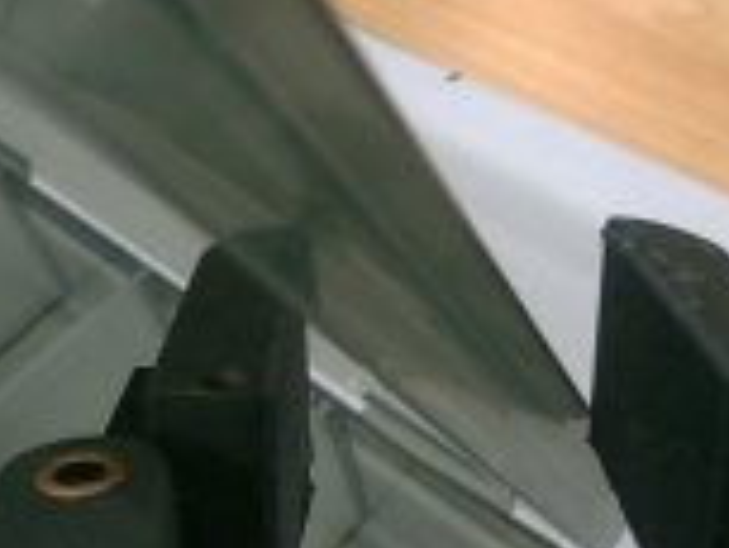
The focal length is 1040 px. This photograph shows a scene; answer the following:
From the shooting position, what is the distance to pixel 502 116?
27.3cm

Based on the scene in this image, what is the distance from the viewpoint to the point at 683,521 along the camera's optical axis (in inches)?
3.22

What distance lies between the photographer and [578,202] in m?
0.250

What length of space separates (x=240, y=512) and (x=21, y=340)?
183mm

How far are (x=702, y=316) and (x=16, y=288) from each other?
0.187 meters

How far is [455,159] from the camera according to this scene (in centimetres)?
26.4

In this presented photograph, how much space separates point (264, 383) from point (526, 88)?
9.80 inches

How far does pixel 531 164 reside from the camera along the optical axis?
26.0 centimetres

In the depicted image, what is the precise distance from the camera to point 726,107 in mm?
295

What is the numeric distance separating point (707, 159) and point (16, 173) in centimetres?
17.8

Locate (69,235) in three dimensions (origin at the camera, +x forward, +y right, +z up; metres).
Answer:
(0.233, -0.066, 0.008)

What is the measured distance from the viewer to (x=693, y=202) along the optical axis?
9.63 inches

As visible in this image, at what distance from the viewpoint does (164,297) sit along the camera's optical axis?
0.662 ft

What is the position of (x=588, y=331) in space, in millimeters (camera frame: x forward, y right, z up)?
(225, 49, -13)

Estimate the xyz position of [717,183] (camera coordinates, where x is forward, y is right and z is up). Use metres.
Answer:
(0.277, 0.094, 0.024)

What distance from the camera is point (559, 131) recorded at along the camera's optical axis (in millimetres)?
266
